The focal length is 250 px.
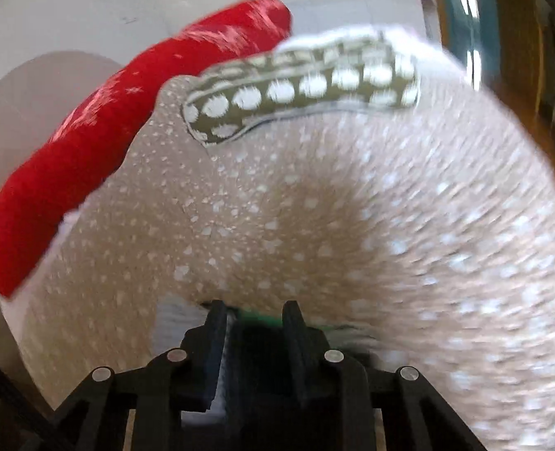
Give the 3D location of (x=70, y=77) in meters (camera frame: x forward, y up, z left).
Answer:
(0.982, 0.981, 1.260)

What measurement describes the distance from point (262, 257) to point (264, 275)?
2.0 centimetres

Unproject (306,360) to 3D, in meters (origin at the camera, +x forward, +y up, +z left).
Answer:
(0.076, -0.045, -0.011)

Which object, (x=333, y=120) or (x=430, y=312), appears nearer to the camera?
(x=430, y=312)

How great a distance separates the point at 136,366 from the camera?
0.185 metres

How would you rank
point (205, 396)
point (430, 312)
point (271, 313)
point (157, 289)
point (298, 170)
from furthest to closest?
point (298, 170), point (157, 289), point (271, 313), point (430, 312), point (205, 396)

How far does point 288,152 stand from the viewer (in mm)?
337

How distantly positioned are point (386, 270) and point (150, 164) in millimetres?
474

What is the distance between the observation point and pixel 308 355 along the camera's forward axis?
0.078 metres

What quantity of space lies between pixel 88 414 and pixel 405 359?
18.1 cm

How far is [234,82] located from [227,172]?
0.149 meters

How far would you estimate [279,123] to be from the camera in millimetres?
400

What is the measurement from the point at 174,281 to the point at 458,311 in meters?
0.261

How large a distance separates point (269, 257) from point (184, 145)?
1.167ft

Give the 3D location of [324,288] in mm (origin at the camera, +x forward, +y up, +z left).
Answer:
(199, -51, -38)

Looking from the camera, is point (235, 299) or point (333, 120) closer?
point (235, 299)

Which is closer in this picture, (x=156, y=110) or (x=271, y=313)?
(x=271, y=313)

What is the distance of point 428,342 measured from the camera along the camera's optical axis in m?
0.145

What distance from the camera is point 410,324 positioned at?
0.517 ft

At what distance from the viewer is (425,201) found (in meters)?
0.225

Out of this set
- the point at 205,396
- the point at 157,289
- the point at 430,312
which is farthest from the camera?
the point at 157,289

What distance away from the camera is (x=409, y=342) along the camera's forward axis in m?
0.149

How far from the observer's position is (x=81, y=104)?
513 mm
